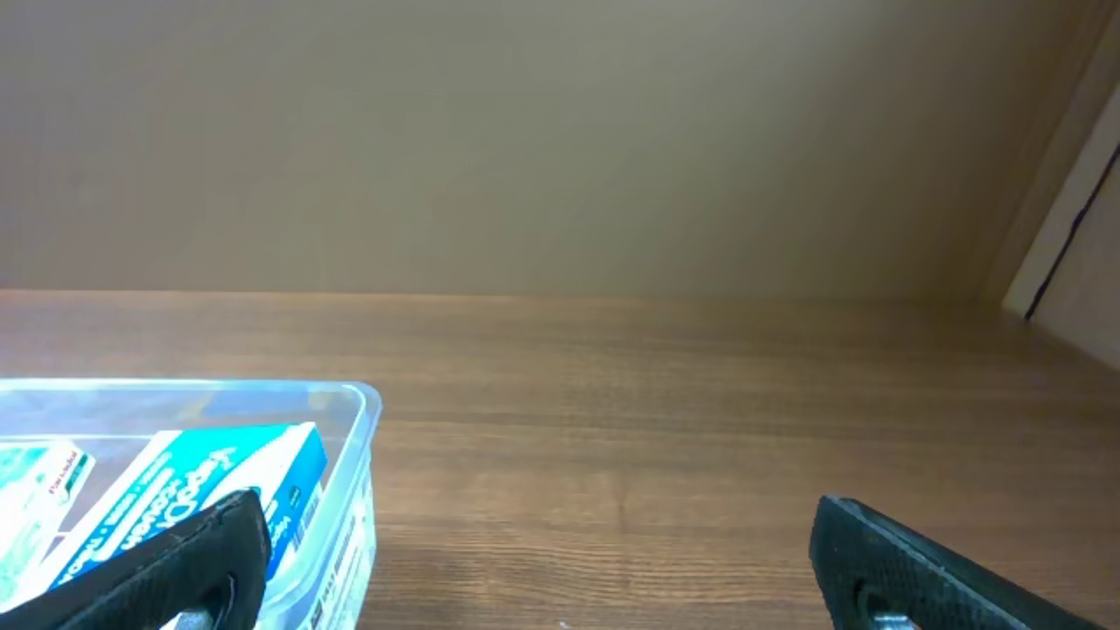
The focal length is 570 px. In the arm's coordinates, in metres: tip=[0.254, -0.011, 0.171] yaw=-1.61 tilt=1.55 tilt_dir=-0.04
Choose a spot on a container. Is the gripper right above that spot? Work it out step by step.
Container: pixel (102, 412)
Spot straight below the gripper: below the image
Gap right in the image ≈ -0.233 m
Gap up in the image ≈ 0.170 m
Image right, in the arm's axes = (cos(yaw), sin(yaw)) = (cos(-1.61), sin(-1.61)) = (-0.039, -0.999)
Image up, in the arm's axes = (-sin(yaw), cos(yaw)) = (0.999, -0.039)
Move = gap right × image right + gap up × image up = -0.233 × (-0.039, -0.999) + 0.170 × (0.999, -0.039) = (0.179, 0.226) m
Target = tip + move = (0.254, -0.011) + (0.179, 0.226) = (0.433, 0.215) m
Distance to move = √(0.179² + 0.226²) = 0.288 m
Lined up (within 0.02 m)? 0.288 ≥ 0.02, so no
